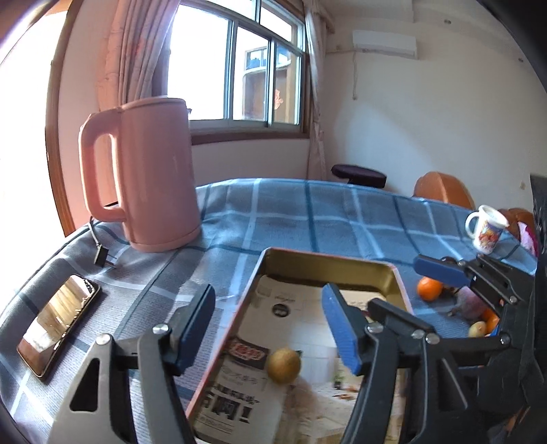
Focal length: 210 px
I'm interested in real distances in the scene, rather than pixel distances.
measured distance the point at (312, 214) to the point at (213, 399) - 32.9 centimeters.
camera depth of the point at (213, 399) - 11.0 centimeters.
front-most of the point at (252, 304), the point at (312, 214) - The point at (252, 304).
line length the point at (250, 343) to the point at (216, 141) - 126.5 centimeters.
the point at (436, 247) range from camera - 32.1 centimeters.
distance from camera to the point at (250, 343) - 16.4 centimeters.
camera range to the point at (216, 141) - 119.3 centimeters.
